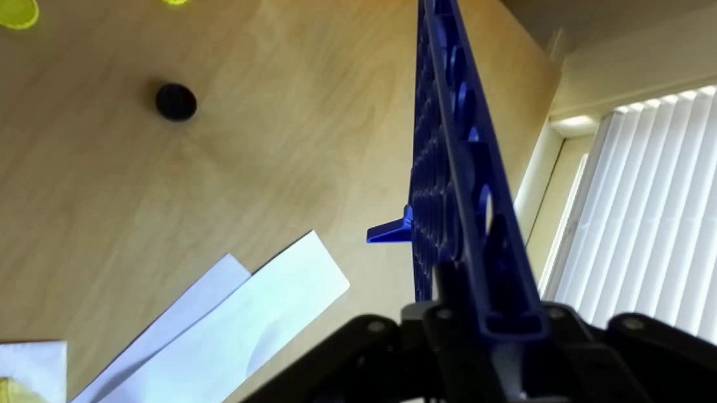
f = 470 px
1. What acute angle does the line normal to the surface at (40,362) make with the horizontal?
approximately 82°
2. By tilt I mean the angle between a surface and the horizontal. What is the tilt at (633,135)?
approximately 88°
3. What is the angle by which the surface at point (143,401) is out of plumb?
approximately 86°
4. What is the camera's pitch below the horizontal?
approximately 58°
